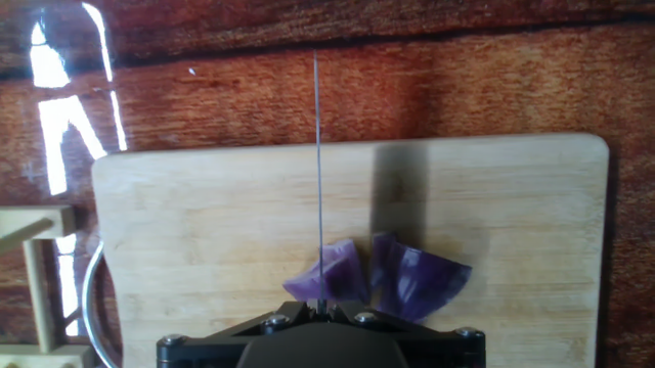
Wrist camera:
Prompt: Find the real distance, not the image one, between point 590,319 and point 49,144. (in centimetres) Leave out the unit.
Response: 39.1

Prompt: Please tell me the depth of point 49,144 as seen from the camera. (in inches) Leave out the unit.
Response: 12.9

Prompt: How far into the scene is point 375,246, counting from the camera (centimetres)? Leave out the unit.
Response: 30.7

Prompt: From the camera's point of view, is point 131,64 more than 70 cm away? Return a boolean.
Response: False

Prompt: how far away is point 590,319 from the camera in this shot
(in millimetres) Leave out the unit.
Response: 312

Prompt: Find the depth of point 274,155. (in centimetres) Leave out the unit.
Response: 30.3

